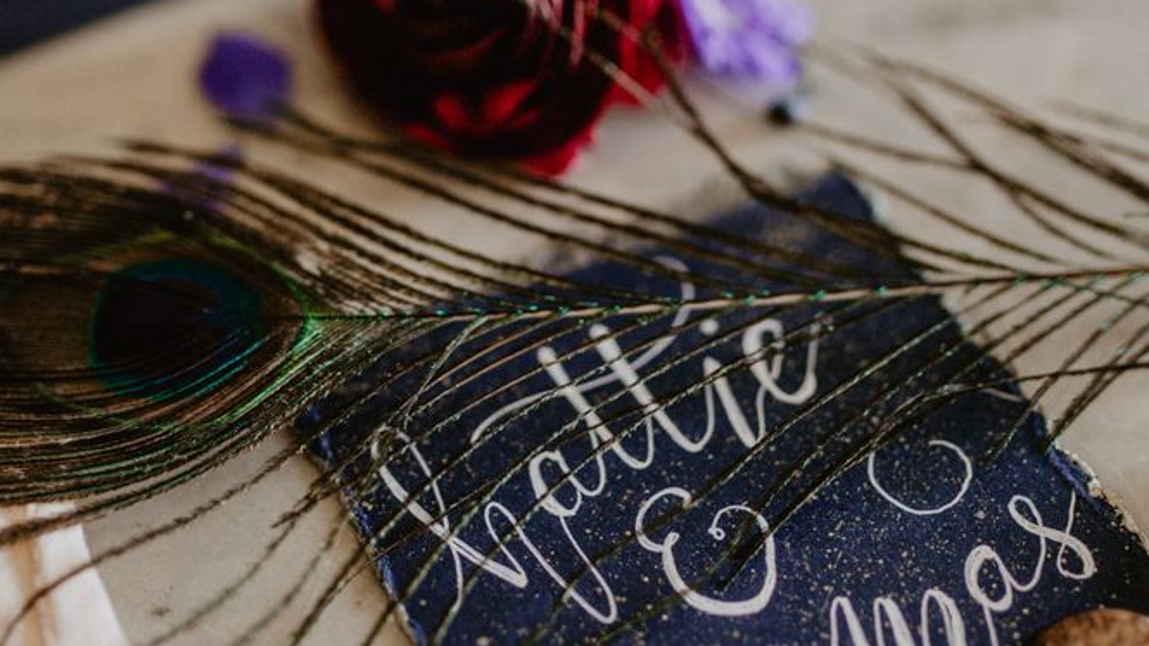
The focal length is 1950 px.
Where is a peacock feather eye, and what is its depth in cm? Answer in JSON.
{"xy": [175, 329], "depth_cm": 24.8}
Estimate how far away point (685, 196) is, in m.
0.280
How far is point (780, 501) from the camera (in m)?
0.243
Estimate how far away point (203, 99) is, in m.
0.296
